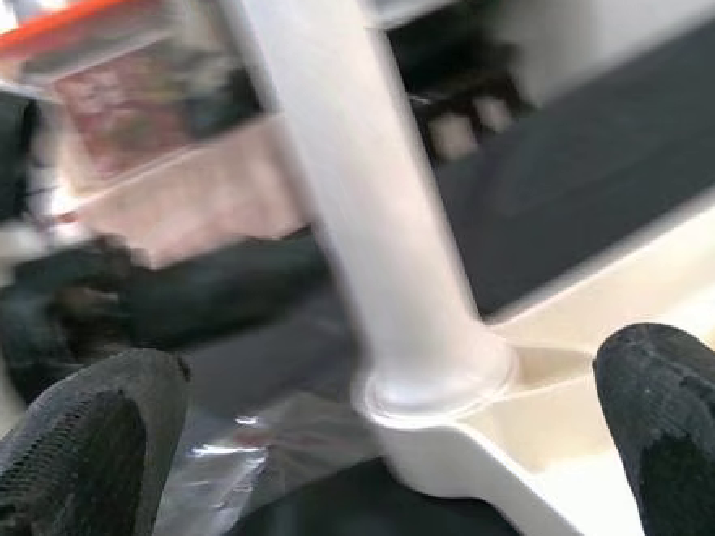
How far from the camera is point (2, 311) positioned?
0.634ft

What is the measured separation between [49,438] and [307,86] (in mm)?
141

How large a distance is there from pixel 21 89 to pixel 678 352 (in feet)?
0.670

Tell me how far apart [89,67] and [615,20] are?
71.8 centimetres

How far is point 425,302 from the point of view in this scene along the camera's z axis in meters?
0.210

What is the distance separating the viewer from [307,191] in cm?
20.1

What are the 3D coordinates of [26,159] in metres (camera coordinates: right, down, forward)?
(-0.107, -0.035, 0.210)

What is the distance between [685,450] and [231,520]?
237mm

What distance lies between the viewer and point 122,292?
0.205 metres

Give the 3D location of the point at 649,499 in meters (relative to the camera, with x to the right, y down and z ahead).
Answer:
(0.037, 0.029, 0.083)

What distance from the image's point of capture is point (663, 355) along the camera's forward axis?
3.25 inches

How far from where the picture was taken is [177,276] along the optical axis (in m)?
0.210

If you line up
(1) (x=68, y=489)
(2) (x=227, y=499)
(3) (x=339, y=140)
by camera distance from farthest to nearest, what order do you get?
(2) (x=227, y=499)
(3) (x=339, y=140)
(1) (x=68, y=489)

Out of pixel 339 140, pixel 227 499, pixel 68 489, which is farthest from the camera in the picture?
pixel 227 499

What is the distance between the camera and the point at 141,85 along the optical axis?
894 mm

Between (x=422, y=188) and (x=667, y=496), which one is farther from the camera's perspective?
(x=422, y=188)

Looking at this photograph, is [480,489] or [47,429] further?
[480,489]

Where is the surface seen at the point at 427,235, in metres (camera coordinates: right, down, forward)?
(0.022, -0.010, 0.206)

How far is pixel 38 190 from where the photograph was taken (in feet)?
0.722

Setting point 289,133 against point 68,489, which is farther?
point 289,133

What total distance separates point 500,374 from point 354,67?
0.366 ft

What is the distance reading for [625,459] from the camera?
0.088 meters

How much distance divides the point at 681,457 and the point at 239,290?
0.518 ft
